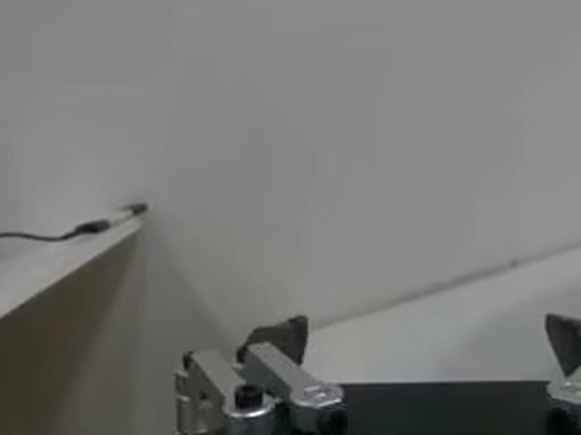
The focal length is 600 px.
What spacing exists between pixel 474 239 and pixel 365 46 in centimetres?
26.1

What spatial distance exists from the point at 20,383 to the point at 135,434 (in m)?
0.166

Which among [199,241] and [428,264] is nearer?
[428,264]

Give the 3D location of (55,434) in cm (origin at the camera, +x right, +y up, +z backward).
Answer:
(-31.3, -29.3, -89.6)

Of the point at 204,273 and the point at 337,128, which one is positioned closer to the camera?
the point at 337,128

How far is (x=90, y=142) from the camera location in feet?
2.492

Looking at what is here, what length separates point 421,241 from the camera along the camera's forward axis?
2.333ft

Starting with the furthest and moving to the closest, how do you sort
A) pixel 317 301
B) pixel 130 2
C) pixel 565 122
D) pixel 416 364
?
pixel 317 301 > pixel 130 2 > pixel 565 122 > pixel 416 364

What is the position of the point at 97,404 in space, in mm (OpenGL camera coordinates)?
(-252, -249, -869)

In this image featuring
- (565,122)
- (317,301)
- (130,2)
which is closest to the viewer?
(565,122)

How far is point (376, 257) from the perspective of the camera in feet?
2.392

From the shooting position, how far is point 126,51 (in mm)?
718

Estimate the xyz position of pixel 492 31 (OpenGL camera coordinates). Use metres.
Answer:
(0.222, 0.205, -0.625)

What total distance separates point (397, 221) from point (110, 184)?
0.351 meters

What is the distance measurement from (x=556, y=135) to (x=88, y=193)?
1.852ft

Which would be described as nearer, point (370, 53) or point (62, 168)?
point (370, 53)

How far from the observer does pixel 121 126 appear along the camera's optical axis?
0.745m

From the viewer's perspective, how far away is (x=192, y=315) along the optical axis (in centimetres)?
80.2

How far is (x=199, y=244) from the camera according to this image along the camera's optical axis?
30.32 inches

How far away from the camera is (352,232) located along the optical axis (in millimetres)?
726

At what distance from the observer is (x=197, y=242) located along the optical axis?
0.770 meters

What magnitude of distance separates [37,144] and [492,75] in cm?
54.5

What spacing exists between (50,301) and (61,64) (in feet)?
0.986
